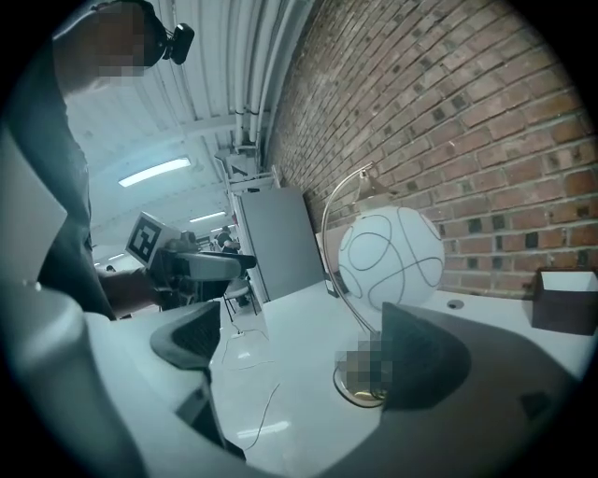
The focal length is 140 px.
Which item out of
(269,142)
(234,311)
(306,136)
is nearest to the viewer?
(306,136)

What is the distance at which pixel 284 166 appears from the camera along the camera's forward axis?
58.55 inches

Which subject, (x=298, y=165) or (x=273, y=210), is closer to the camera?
(x=273, y=210)

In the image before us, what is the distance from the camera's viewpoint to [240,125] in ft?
4.199

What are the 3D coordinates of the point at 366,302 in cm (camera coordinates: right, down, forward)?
(7.4, 7.2, 13.8)

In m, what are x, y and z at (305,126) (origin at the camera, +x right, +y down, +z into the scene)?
(0.046, -0.822, 0.889)

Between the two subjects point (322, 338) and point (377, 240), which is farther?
point (322, 338)

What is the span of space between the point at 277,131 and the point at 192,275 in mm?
1744

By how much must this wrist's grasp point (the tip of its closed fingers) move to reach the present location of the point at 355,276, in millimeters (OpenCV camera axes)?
(66, -12, 31)

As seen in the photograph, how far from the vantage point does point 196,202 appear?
2.863 m

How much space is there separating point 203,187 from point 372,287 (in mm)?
3860

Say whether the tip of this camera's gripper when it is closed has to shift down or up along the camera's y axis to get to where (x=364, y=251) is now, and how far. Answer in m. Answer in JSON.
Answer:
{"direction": "up", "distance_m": 0.039}

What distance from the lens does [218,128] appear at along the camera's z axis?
1.368 m

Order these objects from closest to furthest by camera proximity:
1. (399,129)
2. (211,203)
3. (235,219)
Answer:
(399,129), (235,219), (211,203)

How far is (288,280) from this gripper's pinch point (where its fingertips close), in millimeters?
957

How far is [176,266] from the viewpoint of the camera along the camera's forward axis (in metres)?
0.153

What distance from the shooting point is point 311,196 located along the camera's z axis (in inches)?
44.68

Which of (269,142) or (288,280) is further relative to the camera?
(269,142)

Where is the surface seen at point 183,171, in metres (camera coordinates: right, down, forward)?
(-2.178, -1.248, 2.086)

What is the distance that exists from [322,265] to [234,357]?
54.45 inches

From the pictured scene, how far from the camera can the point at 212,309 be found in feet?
0.228

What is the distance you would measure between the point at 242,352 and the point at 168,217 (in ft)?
10.748

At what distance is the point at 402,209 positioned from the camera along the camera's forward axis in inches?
5.03

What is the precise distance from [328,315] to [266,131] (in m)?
2.254

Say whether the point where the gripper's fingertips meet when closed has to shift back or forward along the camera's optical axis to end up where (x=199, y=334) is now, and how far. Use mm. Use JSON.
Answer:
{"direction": "back", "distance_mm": 54}

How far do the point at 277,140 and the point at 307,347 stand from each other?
1879 millimetres

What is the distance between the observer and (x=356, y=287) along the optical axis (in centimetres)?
14.0
